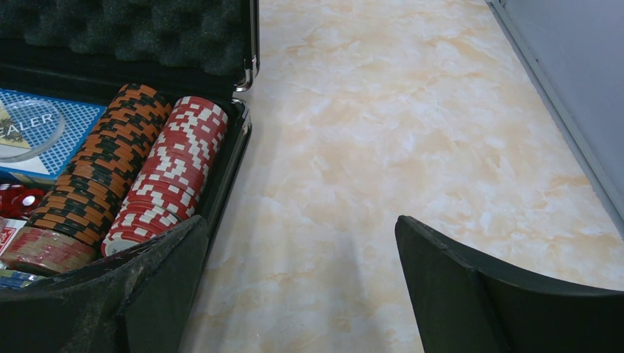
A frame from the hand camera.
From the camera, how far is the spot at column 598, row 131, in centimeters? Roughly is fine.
31
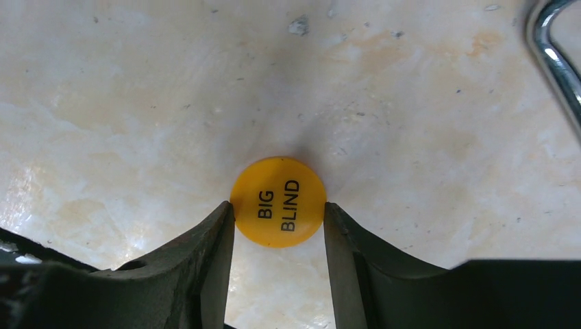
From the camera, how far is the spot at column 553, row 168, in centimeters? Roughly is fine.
16
